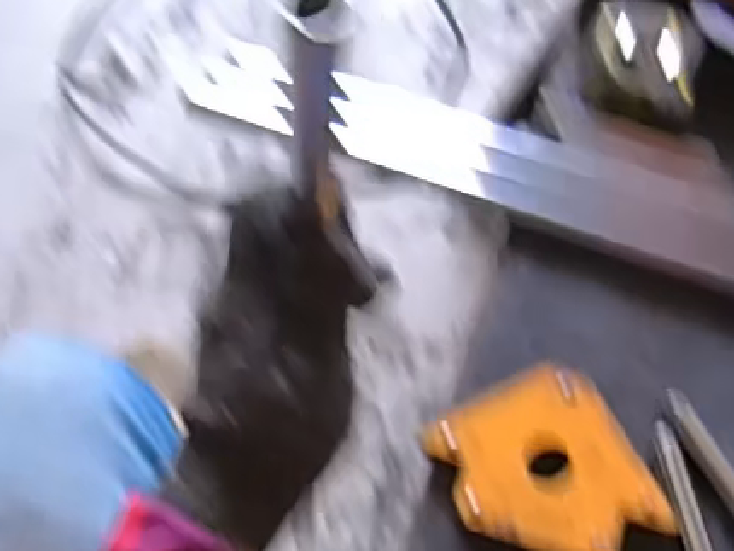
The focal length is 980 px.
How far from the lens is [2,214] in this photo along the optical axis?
1.061 meters

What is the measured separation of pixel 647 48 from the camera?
0.661m

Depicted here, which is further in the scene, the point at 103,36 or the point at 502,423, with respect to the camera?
the point at 103,36

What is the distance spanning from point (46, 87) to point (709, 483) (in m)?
0.844

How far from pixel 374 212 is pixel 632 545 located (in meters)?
0.569

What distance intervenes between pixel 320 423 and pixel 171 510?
67 millimetres

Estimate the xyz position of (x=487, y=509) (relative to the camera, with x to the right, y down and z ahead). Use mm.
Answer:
(69, 135, 572)

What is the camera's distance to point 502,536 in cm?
56.7

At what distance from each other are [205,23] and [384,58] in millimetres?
222

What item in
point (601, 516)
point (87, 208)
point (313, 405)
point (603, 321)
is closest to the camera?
point (313, 405)

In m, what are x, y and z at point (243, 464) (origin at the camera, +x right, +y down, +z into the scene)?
(-0.048, 0.073, 0.375)

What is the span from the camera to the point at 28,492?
1.513ft

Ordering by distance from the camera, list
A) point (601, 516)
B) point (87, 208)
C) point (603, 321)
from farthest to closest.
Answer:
1. point (87, 208)
2. point (603, 321)
3. point (601, 516)

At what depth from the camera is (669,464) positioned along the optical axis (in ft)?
1.934

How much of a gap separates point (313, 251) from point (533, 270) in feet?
1.005

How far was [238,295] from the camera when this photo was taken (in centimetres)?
37.6

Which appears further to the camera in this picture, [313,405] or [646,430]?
[646,430]

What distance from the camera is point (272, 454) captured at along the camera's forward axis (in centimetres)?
37.9

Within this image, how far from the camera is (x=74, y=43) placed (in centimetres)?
113.6

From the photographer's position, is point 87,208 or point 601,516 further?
point 87,208

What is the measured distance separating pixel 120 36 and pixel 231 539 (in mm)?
892

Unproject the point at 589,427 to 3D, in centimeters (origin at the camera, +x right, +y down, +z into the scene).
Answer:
(13.3, 9.1, 59.2)

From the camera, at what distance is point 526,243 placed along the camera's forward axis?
2.160 feet
